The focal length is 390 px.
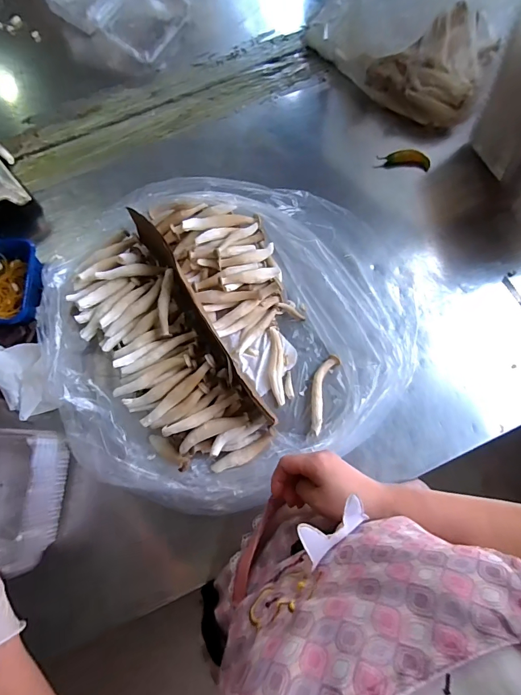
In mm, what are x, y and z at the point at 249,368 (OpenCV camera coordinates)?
(-16, 33, 621)

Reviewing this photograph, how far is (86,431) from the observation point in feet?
1.823

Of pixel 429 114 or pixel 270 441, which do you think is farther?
pixel 429 114

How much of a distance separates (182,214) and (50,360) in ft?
0.969

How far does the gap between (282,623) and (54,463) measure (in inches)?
15.49

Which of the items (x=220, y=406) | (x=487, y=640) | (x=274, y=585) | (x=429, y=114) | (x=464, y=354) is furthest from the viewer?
(x=429, y=114)

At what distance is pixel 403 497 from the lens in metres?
0.396

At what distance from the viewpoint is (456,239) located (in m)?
0.667

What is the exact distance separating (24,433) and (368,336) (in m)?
0.501

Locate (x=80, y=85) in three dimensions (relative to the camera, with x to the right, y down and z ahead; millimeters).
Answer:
(-399, -582, 864)

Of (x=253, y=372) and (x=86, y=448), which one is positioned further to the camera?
(x=253, y=372)

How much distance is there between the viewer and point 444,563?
0.246m

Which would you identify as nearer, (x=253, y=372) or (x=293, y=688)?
(x=293, y=688)

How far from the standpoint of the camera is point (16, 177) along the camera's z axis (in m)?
0.683

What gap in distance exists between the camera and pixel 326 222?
660mm

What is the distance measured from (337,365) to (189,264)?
28.4 cm

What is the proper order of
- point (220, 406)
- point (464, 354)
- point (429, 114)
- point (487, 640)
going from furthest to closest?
1. point (429, 114)
2. point (464, 354)
3. point (220, 406)
4. point (487, 640)

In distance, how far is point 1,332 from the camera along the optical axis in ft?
1.985

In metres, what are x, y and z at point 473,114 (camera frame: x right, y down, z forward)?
(0.378, -0.413, 0.691)

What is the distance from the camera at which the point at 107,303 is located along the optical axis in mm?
581

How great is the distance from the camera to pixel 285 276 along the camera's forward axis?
25.33 inches

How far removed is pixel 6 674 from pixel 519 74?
0.920 metres

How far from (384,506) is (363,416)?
0.589 ft
